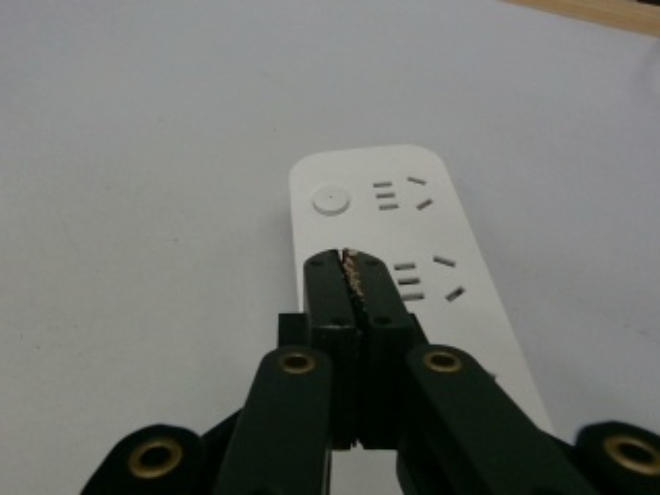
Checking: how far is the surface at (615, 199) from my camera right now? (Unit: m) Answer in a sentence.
From where the picture was taken, the surface at (615, 199) is about 0.226 m away.
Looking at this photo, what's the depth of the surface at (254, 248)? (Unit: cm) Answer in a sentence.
Measured from the camera, the surface at (254, 248) is 20.8 cm away.
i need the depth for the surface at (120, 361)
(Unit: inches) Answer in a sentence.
In camera coordinates, the surface at (120, 361) has a depth of 6.8 in.
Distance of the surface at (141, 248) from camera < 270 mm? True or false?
true
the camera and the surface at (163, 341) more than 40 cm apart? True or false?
false
